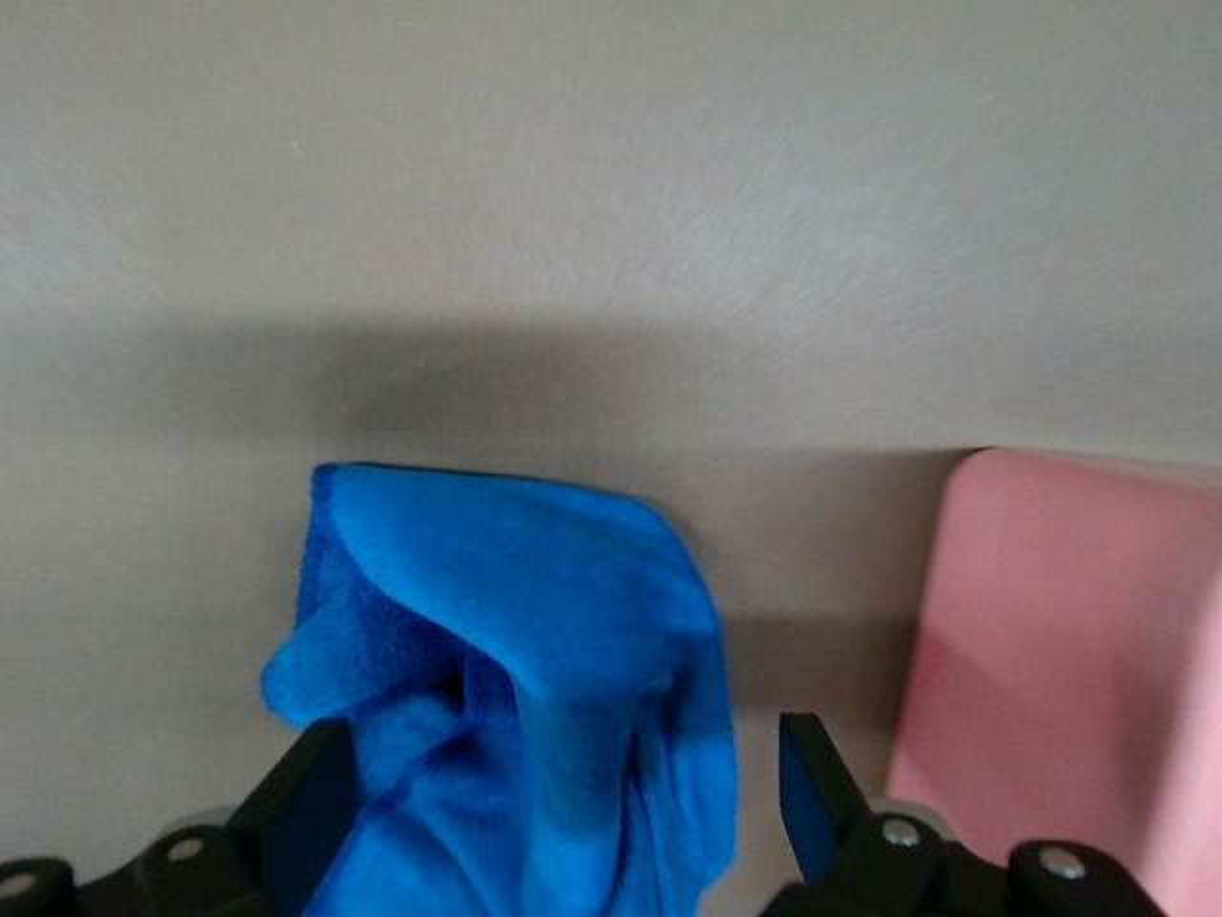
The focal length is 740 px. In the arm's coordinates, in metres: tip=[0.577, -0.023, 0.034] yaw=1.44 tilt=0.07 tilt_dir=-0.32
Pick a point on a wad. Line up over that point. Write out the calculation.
Wad: at (516, 671)
Spot straight below the gripper: (566, 730)
Error right in the image ≈ -0.011 m
Error up in the image ≈ 0.014 m
Image right, in the arm's axes = (cos(yaw), sin(yaw)) = (cos(1.44), sin(1.44)) = (0.130, 0.991)
Image up, in the arm's axes = (-sin(yaw), cos(yaw)) = (-0.991, 0.130)
Move = error right × image right + error up × image up = -0.011 × (0.130, 0.991) + 0.014 × (-0.991, 0.130) = (-0.015, -0.009) m
Goal = tip + move = (0.577, -0.023) + (-0.015, -0.009) = (0.562, -0.032) m
Distance to move = √((-0.015)² + (-0.009)²) = 0.017 m
Lined up before moving (within 0.02 m)? 0.017 < 0.02, so yes
